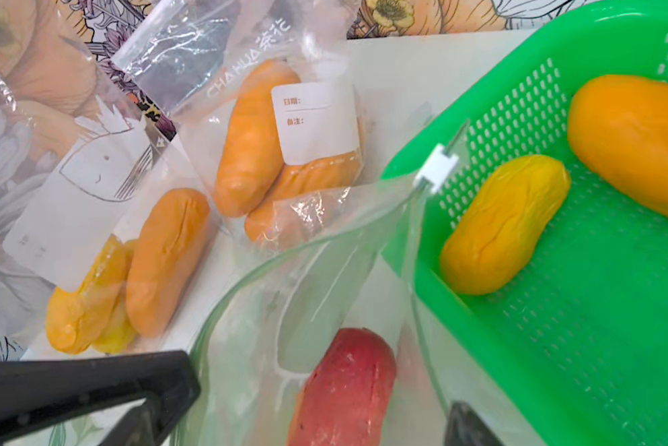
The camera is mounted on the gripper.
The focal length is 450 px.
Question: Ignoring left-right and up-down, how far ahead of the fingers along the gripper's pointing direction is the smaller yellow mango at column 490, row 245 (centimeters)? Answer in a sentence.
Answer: Counting only the direction the gripper points, the smaller yellow mango at column 490, row 245 is ahead of the jaw tips by 20.1 centimeters.

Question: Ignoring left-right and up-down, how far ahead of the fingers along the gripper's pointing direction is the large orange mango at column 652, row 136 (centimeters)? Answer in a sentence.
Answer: Counting only the direction the gripper points, the large orange mango at column 652, row 136 is ahead of the jaw tips by 20.8 centimeters.

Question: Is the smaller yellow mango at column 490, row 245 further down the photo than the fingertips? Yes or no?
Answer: No.

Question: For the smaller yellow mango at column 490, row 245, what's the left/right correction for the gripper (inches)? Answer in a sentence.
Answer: Lining my fingers up with the smaller yellow mango at column 490, row 245 takes a sideways move of 5.3 inches to the right.

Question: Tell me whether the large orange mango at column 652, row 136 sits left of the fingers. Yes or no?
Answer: no

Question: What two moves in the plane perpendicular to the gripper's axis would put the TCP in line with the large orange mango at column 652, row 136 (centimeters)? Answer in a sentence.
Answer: To center the large orange mango at column 652, row 136 on the tool axis, the gripper moves 22.7 centimeters to the right and 2.7 centimeters down.

